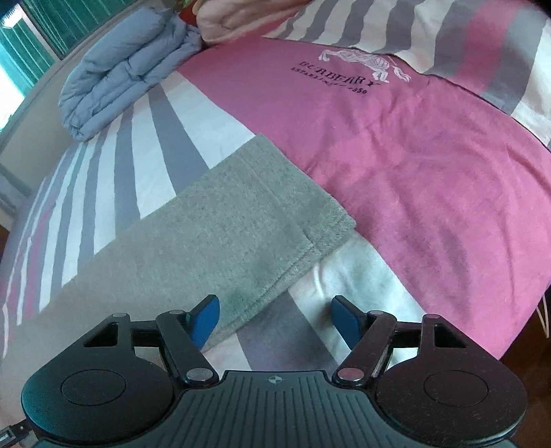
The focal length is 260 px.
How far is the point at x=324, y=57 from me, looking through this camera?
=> 34.7 cm.
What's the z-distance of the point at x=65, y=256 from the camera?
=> 34.5 cm.
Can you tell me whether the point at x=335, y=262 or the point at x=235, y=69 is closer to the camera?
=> The point at x=335, y=262.
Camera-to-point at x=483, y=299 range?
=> 12.3 cm.
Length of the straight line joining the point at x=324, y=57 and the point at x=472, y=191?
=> 33.9 cm.
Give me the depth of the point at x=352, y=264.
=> 16.9 cm.
